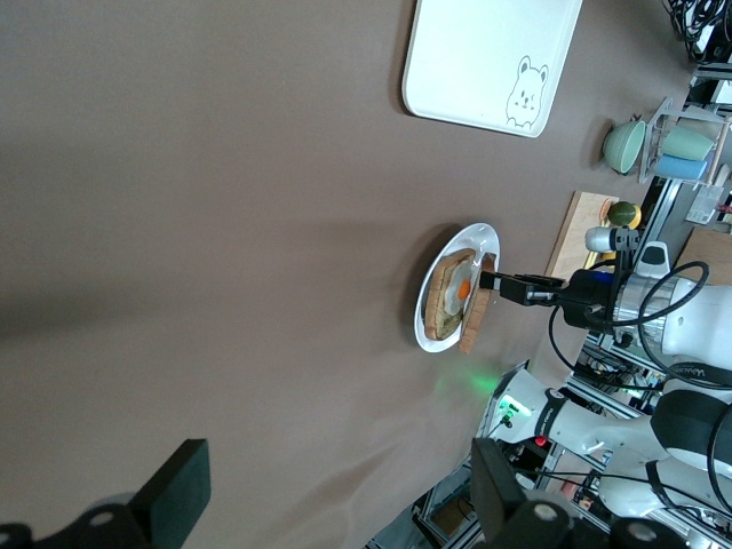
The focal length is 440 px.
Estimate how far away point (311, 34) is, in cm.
38.9
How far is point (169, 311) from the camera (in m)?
0.391
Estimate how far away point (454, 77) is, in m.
0.546
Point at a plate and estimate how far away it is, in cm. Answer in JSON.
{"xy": [478, 237], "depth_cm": 69.7}
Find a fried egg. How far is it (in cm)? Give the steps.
Position in the image: (459, 291)
Opposite edges: (448, 314), (469, 262)
Size in the image = √((469 - 448)² + (314 - 262)²) = 56 px
True size ≈ 8.7 cm
Distance = focal length · true size / size in the image = 440 · 8.7 / 56 = 68.4 cm
